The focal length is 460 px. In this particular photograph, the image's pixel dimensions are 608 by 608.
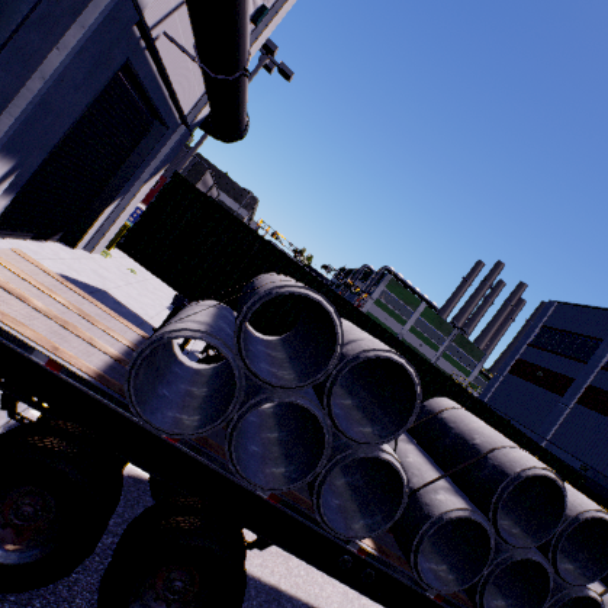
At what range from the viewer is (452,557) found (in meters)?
4.51

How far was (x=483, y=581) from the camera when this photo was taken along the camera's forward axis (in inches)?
165

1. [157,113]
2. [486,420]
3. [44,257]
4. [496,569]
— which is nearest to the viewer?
[496,569]

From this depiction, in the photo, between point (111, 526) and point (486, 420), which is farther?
point (486, 420)

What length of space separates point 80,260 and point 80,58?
7021 mm

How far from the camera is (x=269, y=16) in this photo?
50.4 feet

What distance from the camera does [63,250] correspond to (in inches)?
532

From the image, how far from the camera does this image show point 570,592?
4.32m

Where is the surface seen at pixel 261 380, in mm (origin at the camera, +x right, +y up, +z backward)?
(-304, -622, -3716)

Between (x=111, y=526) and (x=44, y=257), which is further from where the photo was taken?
(x=44, y=257)

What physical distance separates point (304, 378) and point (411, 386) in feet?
3.13

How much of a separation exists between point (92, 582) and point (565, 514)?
4.40 metres

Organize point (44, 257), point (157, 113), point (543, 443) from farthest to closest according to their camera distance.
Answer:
point (543, 443) > point (157, 113) > point (44, 257)

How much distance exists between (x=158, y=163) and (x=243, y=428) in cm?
1260

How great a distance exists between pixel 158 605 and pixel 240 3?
7958 mm

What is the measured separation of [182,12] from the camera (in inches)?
401

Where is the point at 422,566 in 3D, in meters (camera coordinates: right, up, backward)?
(1.20, -2.63, -4.38)

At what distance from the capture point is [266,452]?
177 inches

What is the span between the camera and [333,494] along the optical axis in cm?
464

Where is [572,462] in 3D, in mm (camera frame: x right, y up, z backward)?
(15642, -9246, -24608)

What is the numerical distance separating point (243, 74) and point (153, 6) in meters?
1.97

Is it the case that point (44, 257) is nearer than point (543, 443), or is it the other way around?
point (44, 257)

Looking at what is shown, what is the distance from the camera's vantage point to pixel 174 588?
378 cm
